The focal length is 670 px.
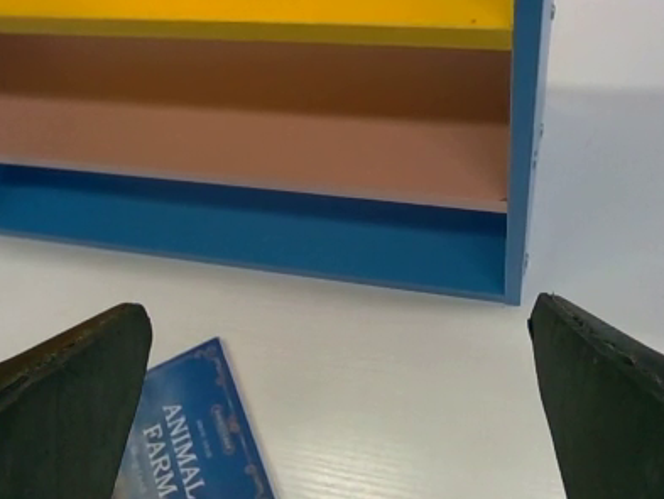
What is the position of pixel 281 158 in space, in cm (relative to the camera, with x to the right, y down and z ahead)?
(-3.2, -5.9, 42.9)

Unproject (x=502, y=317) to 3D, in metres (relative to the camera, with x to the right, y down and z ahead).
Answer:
(0.127, 0.050, 0.492)

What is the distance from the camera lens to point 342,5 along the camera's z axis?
0.293 m

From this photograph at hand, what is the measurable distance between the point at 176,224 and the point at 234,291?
86 mm

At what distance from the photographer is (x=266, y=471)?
0.471 meters

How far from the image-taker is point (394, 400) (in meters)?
0.479

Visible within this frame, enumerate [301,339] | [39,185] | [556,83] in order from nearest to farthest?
[301,339]
[556,83]
[39,185]

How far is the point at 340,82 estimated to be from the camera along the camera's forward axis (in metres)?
0.450

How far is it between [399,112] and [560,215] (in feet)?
0.587

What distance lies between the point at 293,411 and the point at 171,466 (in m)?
0.093

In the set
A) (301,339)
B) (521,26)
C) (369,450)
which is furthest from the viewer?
(301,339)

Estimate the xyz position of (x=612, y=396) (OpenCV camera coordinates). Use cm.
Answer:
(4.3, 2.3, 10.1)

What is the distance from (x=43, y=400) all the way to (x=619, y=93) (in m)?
0.572

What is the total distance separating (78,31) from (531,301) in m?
0.350

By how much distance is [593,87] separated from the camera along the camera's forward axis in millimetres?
576

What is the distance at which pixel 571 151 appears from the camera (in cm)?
54.8

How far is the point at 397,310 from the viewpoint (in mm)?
513

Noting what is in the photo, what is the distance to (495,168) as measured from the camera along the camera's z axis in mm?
390

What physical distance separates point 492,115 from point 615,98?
0.721ft

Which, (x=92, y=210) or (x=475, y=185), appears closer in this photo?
(x=475, y=185)

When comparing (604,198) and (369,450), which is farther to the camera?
(604,198)

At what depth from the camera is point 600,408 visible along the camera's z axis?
0.349 ft

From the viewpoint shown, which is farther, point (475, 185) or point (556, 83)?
point (556, 83)
